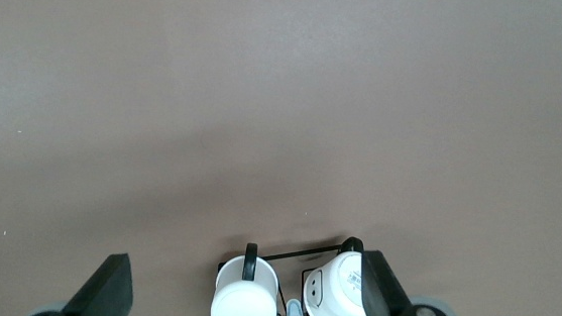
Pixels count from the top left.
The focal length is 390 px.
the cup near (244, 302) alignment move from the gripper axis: left by 23 mm, then down by 217 mm
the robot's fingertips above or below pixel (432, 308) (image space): above
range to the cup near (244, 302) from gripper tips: 382 mm
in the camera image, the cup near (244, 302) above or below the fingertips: below
